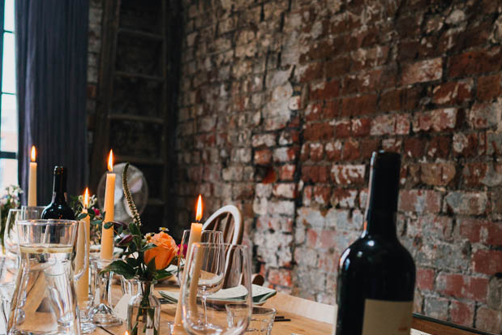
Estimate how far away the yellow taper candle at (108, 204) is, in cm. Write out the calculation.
Edge pixels: (110, 150), (106, 260)
Physical span ≈ 22.6 cm
Span in pixels = √((110 − 106)² + (260 − 150)²) = 110 px
Focal length ≈ 610 px
Distance from the camera = focal length × physical span / span in pixels = 610 × 22.6 / 110 = 125.3 cm
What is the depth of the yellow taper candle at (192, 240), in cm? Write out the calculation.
Edge pixels: (202, 196), (178, 326)
Physical span ≈ 20.9 cm
Span in pixels = √((202 − 178)² + (326 − 196)²) = 132 px
Distance from the camera = focal length × physical span / span in pixels = 610 × 20.9 / 132 = 96.6 cm
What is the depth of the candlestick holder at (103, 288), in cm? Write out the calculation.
Edge pixels: (95, 258), (107, 327)
Physical span ≈ 15.6 cm
Span in pixels = √((107 − 95)² + (327 − 258)²) = 70 px
Distance from the camera = focal length × physical span / span in pixels = 610 × 15.6 / 70 = 135.9 cm
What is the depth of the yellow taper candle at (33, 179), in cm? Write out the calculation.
Edge pixels: (32, 145), (31, 207)
Physical span ≈ 16.3 cm
Span in pixels = √((32 − 31)² + (207 − 145)²) = 62 px
Distance from the camera = focal length × physical span / span in pixels = 610 × 16.3 / 62 = 160.4 cm
